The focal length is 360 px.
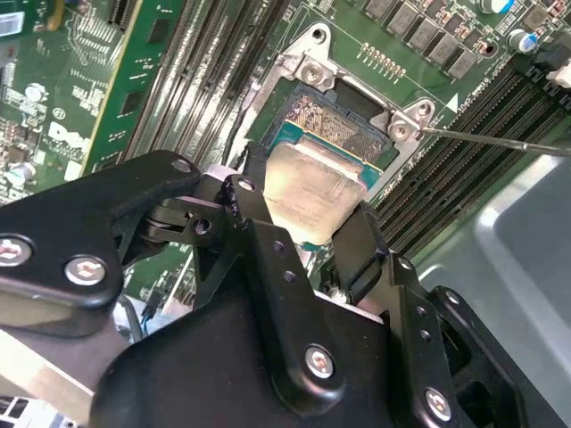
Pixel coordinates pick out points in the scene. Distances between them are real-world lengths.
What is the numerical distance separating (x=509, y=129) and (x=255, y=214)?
0.425 ft

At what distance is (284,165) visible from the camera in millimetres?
136

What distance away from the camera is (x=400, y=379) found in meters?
0.071

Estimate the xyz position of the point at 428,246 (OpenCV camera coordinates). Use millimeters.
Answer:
(81, 19, 198)

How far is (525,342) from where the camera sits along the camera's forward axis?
13.8cm

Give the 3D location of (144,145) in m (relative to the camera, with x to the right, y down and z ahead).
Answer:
(-0.064, -0.031, 0.164)

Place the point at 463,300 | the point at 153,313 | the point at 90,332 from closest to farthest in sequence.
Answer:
the point at 90,332 → the point at 463,300 → the point at 153,313

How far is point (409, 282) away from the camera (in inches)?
4.44

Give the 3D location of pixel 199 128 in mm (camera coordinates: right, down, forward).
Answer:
(-38, -38, 160)

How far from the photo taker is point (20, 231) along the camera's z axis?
0.198 feet

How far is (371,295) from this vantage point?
0.371 feet

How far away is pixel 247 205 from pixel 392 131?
0.084 meters

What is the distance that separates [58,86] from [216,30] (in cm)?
7.5

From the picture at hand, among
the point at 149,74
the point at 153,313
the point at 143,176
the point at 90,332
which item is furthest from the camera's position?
the point at 153,313

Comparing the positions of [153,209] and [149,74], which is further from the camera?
[149,74]

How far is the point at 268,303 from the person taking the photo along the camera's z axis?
0.230 ft

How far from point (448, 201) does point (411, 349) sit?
12.2cm

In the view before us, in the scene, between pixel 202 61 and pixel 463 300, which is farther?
pixel 202 61

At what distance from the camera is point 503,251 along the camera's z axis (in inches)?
6.49

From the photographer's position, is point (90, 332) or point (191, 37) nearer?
point (90, 332)

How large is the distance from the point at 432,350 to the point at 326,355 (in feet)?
0.105

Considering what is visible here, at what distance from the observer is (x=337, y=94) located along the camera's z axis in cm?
15.1

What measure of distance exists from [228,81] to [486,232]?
0.145 m
